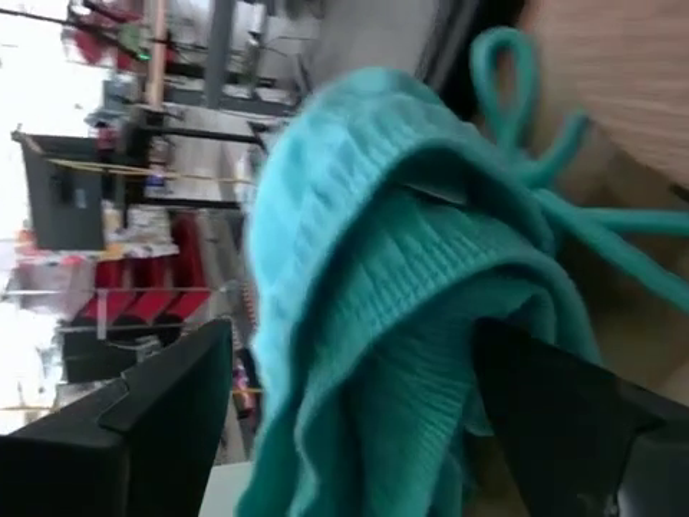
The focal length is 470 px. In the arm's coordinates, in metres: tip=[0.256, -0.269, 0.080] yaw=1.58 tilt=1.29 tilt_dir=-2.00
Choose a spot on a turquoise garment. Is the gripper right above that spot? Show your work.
Turquoise garment: pixel (408, 210)
Where the gripper would land: (596, 331)
Gap right in the picture ~ 0.020 m, after correcting for the viewing angle (in raw pixels, the point is left of the landing spot)
Gap up in the picture ~ 0.028 m
Picture right, in the arm's axes = (cos(yaw), sin(yaw)) = (cos(1.58), sin(1.58)) = (-0.009, 1.000)
Picture up, in the arm's axes = (-sin(yaw), cos(yaw)) = (-1.000, -0.009)
Move = gap right * picture right + gap up * picture up = 0.020 * (-0.009, 1.000) + 0.028 * (-1.000, -0.009) = (-0.028, 0.020) m
Goal = tip + move = (0.256, -0.269) + (-0.028, 0.020) = (0.228, -0.249) m
Length of the move = sqrt((-0.028)**2 + 0.020**2) = 0.034 m
Lined up (within 0.02 m)? 0.034 >= 0.02, so no
